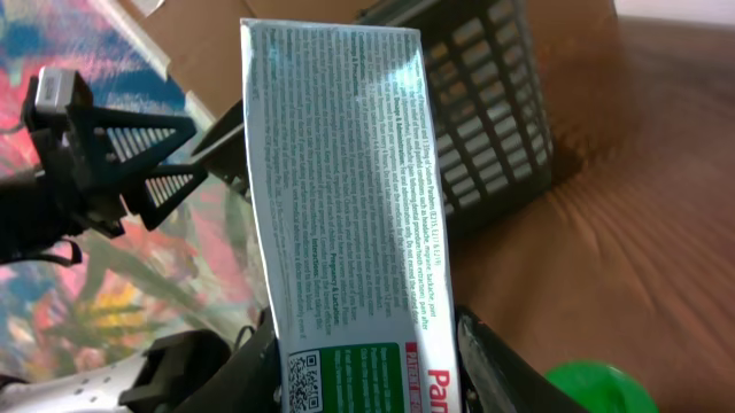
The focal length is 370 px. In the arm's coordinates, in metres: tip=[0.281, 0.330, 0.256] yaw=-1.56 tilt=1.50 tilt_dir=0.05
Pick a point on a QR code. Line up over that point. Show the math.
QR code: at (304, 363)
Where the gripper would land: (363, 341)
Offset right in the image ≈ -0.007 m
Offset up in the image ≈ -0.013 m
Image right, in the arm's axes = (cos(yaw), sin(yaw)) = (cos(-1.56), sin(-1.56)) = (0.011, -1.000)
Image up, in the arm's axes = (-sin(yaw), cos(yaw)) = (1.000, 0.011)
Move = offset right · image right + offset up · image up = -0.007 · (0.011, -1.000) + (-0.013) · (1.000, 0.011) = (-0.013, 0.007) m
Goal = tip + move = (0.281, 0.330) + (-0.013, 0.007) = (0.268, 0.337) m
Length of the move = √((-0.013)² + 0.007²) = 0.015 m
Lined up to begin with (within 0.02 m)? 0.015 < 0.02, so yes
